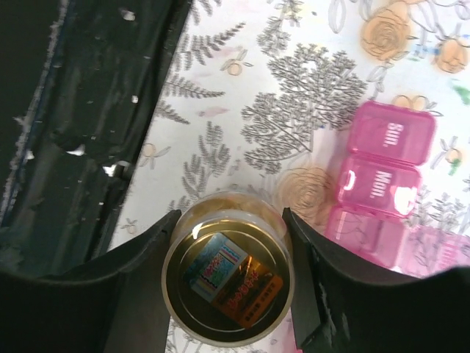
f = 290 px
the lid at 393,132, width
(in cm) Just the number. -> 2.7
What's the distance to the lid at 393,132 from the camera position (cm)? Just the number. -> 14.8
